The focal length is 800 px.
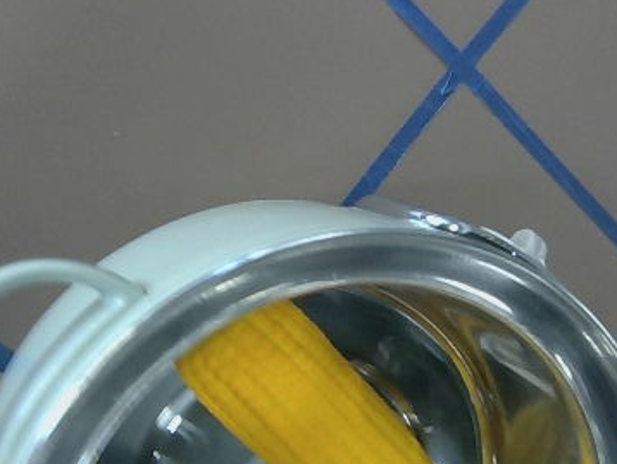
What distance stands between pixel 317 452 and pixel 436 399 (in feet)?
0.277

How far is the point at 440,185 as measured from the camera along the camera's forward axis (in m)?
0.395

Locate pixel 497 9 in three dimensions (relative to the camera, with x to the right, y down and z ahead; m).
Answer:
(0.093, -0.109, 0.399)

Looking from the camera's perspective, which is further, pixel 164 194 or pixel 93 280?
pixel 164 194

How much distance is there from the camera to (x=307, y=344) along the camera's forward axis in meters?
0.277

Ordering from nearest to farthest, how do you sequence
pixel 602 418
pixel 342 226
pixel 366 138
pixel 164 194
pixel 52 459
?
pixel 52 459
pixel 342 226
pixel 602 418
pixel 164 194
pixel 366 138

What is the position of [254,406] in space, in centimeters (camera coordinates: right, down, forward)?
(-1.9, 6.0, 27.0)

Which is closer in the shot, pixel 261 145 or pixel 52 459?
pixel 52 459

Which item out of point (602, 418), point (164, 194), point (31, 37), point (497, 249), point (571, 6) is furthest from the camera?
point (571, 6)

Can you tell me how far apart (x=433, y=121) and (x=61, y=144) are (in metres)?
0.173

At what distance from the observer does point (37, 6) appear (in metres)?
0.330

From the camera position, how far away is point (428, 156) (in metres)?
0.392

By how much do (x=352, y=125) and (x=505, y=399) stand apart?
0.144m

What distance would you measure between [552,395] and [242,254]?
0.469 feet

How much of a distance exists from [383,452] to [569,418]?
0.237 ft

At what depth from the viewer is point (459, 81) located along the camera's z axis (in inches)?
15.55

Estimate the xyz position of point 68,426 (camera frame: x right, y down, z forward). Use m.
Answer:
(-0.064, 0.052, 0.212)

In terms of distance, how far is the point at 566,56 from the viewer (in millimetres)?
414

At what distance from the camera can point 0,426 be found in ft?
0.717

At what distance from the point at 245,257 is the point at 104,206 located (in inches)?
5.38

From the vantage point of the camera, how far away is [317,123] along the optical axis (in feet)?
1.220

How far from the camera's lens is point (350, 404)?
0.284 meters

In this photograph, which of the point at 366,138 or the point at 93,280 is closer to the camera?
the point at 93,280
